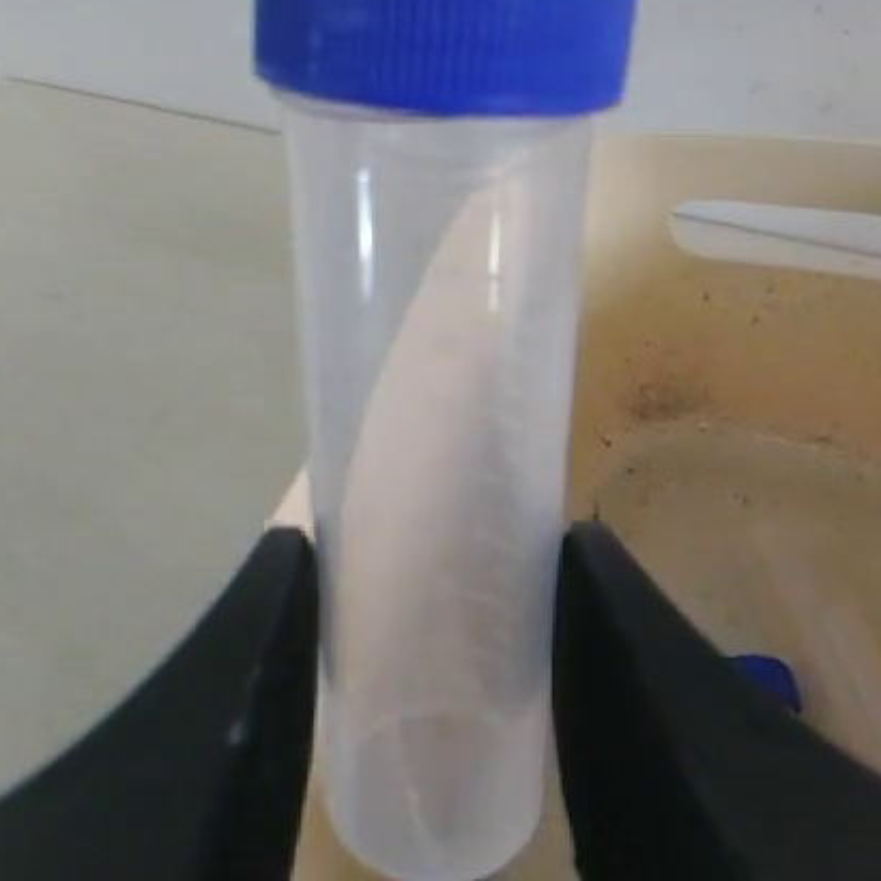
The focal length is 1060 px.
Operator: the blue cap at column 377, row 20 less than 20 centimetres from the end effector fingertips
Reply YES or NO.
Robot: YES.
